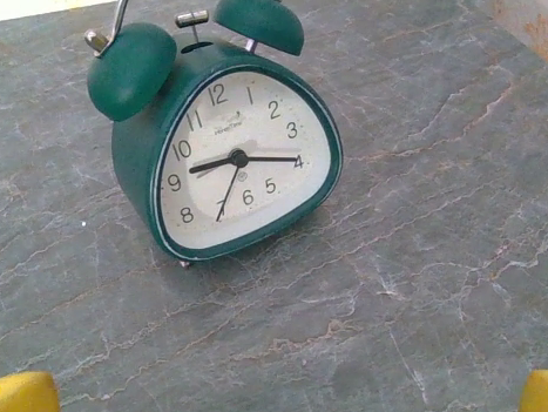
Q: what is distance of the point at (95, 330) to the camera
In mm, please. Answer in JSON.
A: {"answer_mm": 187}
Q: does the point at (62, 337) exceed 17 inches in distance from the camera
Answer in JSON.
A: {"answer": false}
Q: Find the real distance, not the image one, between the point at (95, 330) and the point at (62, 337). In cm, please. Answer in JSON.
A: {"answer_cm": 1.3}
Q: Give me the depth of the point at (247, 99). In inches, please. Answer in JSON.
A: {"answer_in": 6.5}
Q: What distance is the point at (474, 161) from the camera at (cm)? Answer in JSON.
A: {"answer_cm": 23.9}
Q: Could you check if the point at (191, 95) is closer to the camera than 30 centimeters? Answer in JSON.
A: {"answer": true}
